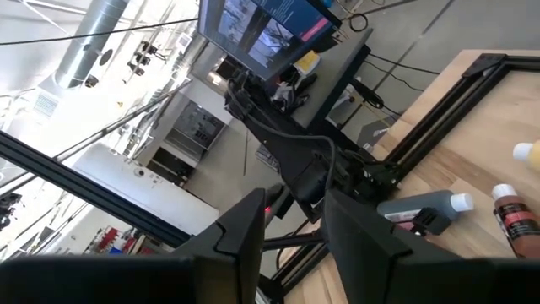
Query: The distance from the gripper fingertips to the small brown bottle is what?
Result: Approx. 15.9 inches
